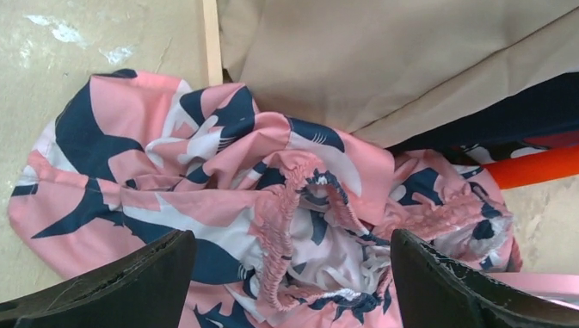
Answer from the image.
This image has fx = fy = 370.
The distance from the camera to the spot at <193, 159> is 24 centimeters.
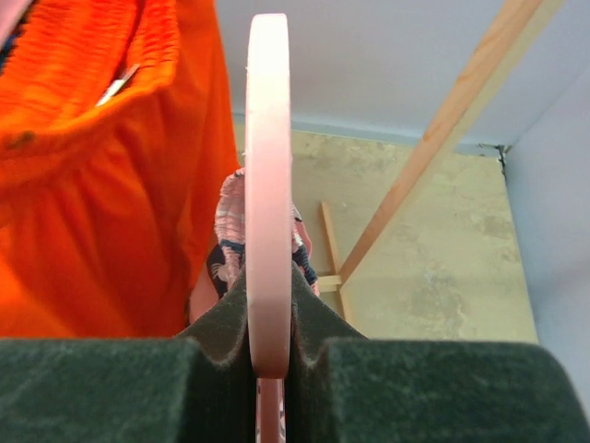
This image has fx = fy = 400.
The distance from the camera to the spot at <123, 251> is 25 centimeters.
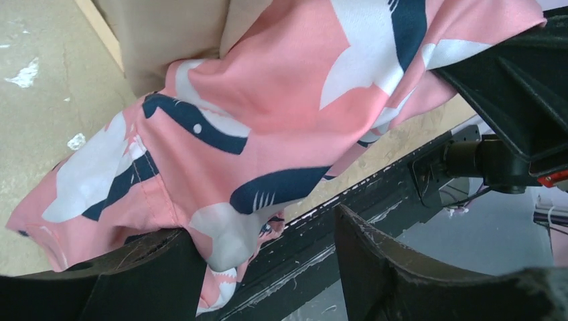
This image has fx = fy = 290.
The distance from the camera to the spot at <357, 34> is 11 centimeters.
